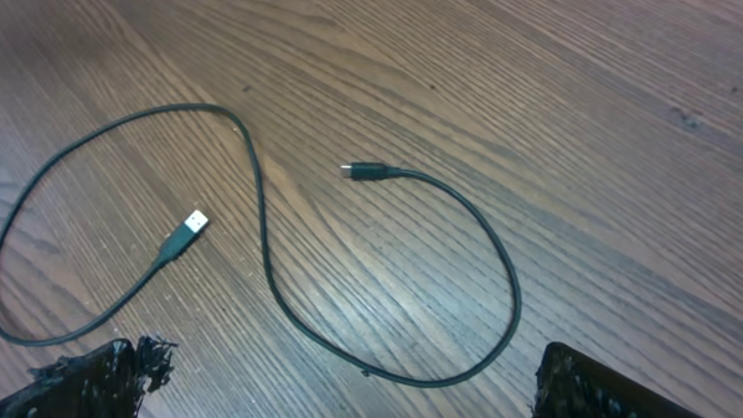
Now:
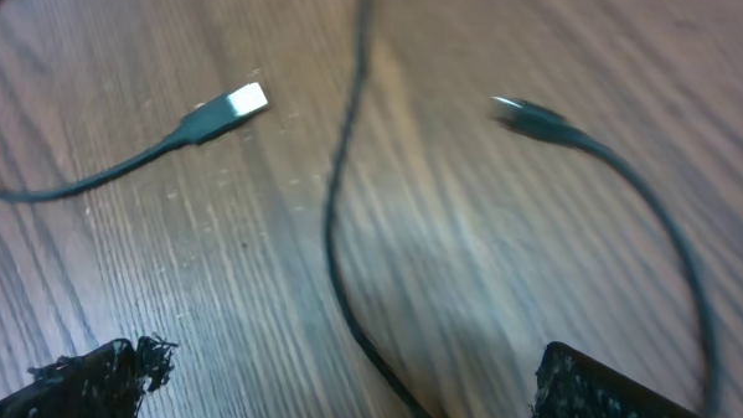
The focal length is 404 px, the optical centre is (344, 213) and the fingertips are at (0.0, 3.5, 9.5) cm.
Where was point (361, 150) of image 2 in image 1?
[275, 224]
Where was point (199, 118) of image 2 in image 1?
[170, 243]
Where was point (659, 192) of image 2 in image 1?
[450, 184]
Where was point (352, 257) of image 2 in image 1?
[292, 290]
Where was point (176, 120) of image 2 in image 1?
[157, 249]
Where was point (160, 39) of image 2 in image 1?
[131, 202]
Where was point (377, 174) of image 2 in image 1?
[290, 236]
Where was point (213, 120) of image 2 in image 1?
[180, 241]
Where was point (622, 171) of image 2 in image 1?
[426, 180]
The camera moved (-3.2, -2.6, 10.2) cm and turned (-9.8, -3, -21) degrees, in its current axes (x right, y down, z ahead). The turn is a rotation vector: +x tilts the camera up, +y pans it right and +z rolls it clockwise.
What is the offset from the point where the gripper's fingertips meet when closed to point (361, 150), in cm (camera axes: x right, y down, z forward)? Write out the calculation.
Same point in image 1: (275, 224)
Lens distortion: small
With the camera's turn undone = (275, 224) rotated by (9.8, 3, 21) degrees = (309, 134)
Parallax in x = 309 − 361 = -52 px
Pixels from centre = 309 − 344 = -35 px
Depth = (focal length × move right − pixels from centre × move ahead) / parallax = (404 × (-3.2) − (-35) × 10.2) / (-52) = (-1292.8 − (-357)) / (-52) = -935.8 / (-52) = 18.0 cm
Right of the camera = (x − centre x) × depth / focal length = (361 − 344) × 18.0 / 404 = 0.8 cm
Down from the camera = (y − centre y) × depth / focal length = (150 − 213) × 18.0 / 404 = -2.8 cm
From the fingertips = (right, down, depth) − fingertips = (0.8, -2.8, 18.0) − (0.0, 3.5, 9.5) = (0.8, -6.3, 8.5) cm
Between the fingers? no
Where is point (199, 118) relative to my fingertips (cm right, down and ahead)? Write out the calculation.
Same point in image 1: (170, 243)
Lens distortion: small
With the camera's turn undone = (170, 243) rotated by (9.8, 3, 21) degrees = (205, 115)
Parallax in x = 205 − 199 = 6 px, too small to triangulate
Depth by eye ≈ 18.7 cm
Right of the camera = (x − centre x) × depth / focal length = (199 − 344) × 18.7 / 404 = -6.7 cm
Down from the camera = (y − centre y) × depth / focal length = (118 − 213) × 18.7 / 404 = -4.4 cm
From the fingertips = (right, down, depth) − fingertips = (-6.7, -4.4, 18.7) − (0.0, 3.5, 9.5) = (-6.7, -7.9, 9.2) cm
Between the fingers? no
